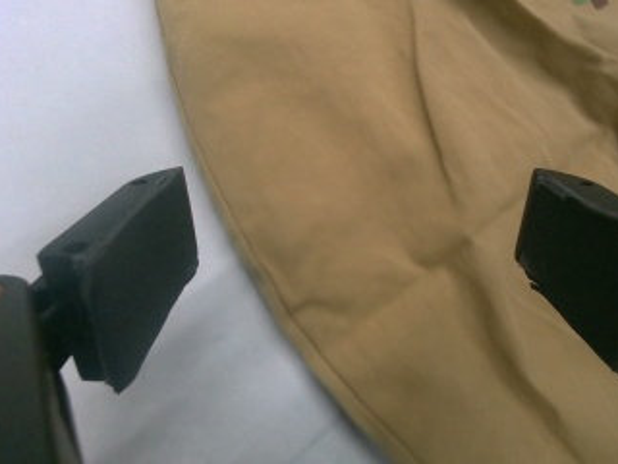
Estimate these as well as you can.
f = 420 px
**which of the surface at (309, 292) and the surface at (462, 134) does the camera see from farther away**
The surface at (462, 134) is deeper.

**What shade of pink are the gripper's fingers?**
They're black, not pink.

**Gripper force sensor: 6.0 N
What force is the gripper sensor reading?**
6.0 N

**Which is closer to where the photo was taken from, the tan cloth at pixel (373, 194) or the surface at (155, 198)?**
That's the surface at (155, 198).

**Taking depth into account, what's the distance between the tan cloth at pixel (373, 194) and the surface at (155, 198)?**
I get 8.6 cm.

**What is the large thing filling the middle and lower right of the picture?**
It is a piece of tan fabric.

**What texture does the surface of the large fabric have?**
Soft creases and folds

